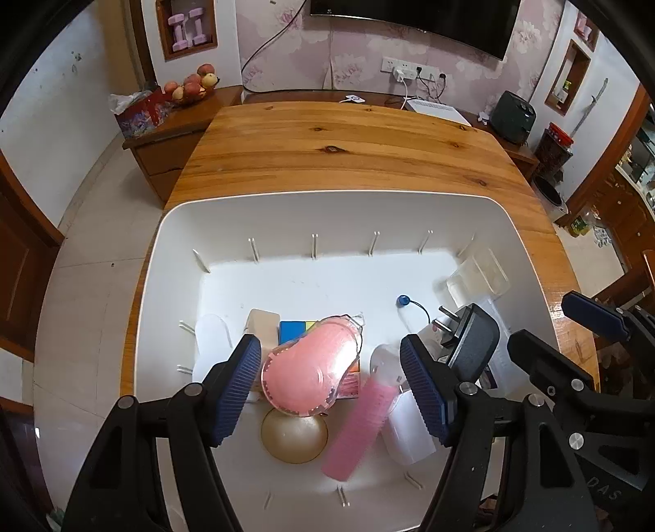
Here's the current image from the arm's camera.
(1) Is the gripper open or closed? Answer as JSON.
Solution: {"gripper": "open"}
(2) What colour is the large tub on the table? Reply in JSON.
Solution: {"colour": "white"}
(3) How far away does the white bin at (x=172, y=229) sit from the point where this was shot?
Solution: 17.5 cm
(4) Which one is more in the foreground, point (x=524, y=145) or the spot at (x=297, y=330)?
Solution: The spot at (x=297, y=330)
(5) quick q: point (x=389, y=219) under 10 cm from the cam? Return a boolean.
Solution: False
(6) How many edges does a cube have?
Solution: A cube has 12 edges.
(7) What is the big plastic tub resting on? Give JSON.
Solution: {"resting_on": "wooden table"}
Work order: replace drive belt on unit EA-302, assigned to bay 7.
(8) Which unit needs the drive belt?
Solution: The drive belt is for unit EA-302.
